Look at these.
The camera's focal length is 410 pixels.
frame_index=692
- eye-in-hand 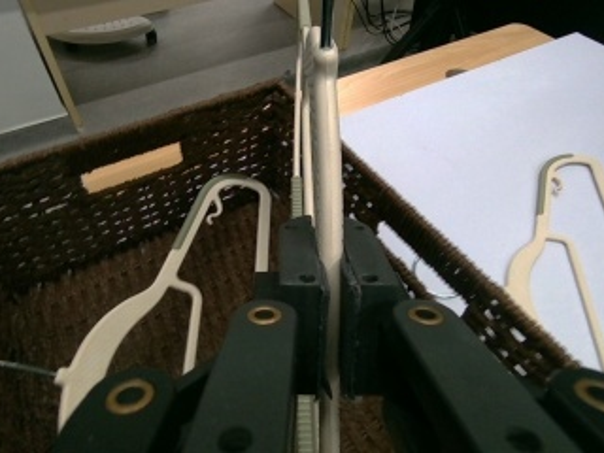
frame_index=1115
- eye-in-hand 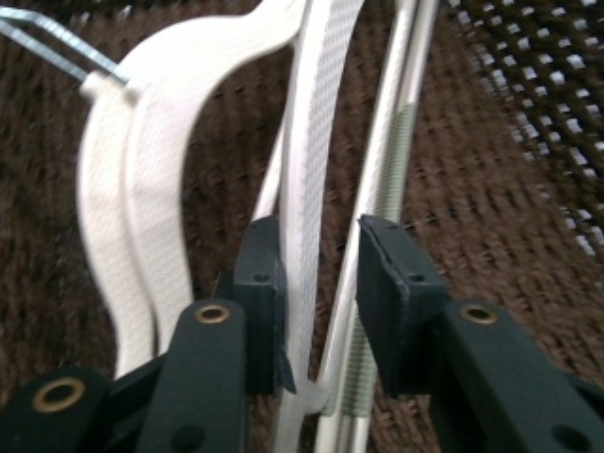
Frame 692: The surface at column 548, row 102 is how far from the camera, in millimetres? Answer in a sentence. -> The surface at column 548, row 102 appears at a camera distance of 562 mm.
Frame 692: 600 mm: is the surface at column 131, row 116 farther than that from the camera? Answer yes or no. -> Yes.
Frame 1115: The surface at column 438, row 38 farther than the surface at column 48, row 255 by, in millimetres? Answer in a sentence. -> Depth-wise, the surface at column 438, row 38 exceeds the surface at column 48, row 255 by 84 mm.
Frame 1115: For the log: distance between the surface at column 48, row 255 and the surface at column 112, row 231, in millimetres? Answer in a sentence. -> A straight line from the surface at column 48, row 255 to the surface at column 112, row 231 would be 78 mm long.
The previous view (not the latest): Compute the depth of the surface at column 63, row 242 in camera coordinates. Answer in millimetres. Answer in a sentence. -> The range from the camera to the surface at column 63, row 242 is 314 mm.
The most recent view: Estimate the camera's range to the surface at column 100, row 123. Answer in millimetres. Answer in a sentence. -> The surface at column 100, row 123 is at a depth of 120 mm.
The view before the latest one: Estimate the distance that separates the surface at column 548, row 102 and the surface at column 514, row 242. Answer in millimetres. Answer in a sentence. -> The surface at column 548, row 102 and the surface at column 514, row 242 sit about 272 mm from each other.
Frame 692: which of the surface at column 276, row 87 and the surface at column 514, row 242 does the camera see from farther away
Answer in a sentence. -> From the camera's viewpoint, the farther of the surface at column 276, row 87 and the surface at column 514, row 242 is the surface at column 514, row 242.
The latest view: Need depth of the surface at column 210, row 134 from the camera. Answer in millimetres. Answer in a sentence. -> The range from the camera to the surface at column 210, row 134 is 213 mm.
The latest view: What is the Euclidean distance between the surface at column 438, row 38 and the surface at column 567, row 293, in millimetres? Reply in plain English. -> Straight-line distance, the surface at column 438, row 38 to the surface at column 567, row 293: 164 mm.
